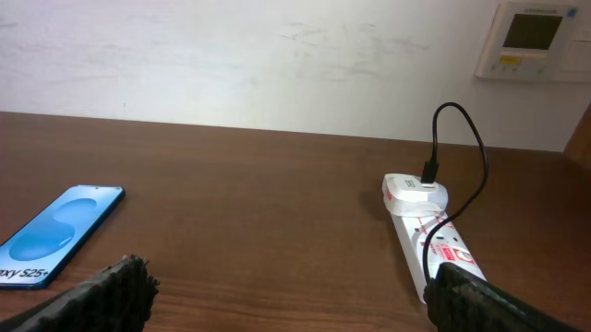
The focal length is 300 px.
How much distance separates the camera from the surface at (88, 298)? -> 6.8 centimeters
Find the distance between the surface at (257, 262) and the camera. -> 31.4 centimeters
Which one is closer up, the surface at (227, 143) or the surface at (204, 241)? -> The surface at (204, 241)
In this picture, how far from the camera is the surface at (575, 90)? -> 56.8 centimeters
How far into the scene is the surface at (213, 127), counting from the camera? -> 62.1 centimeters
